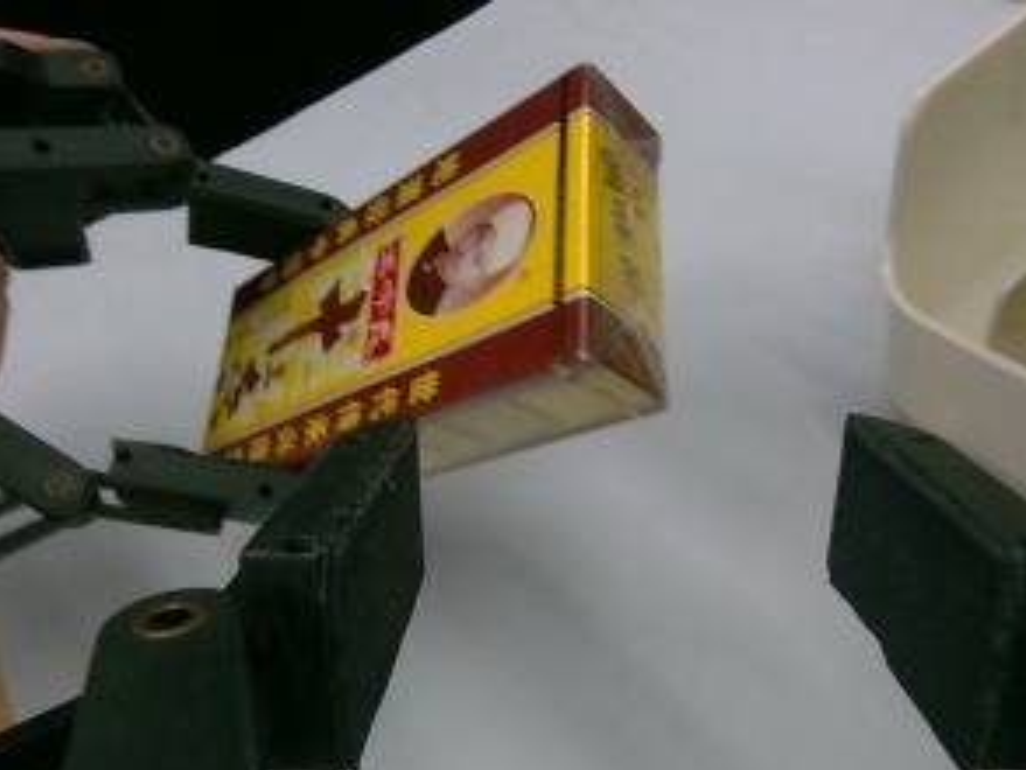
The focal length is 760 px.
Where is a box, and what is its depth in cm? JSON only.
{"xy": [456, 316], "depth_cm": 13.3}
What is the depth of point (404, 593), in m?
0.088
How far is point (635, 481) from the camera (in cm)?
23.5
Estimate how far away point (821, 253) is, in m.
0.281
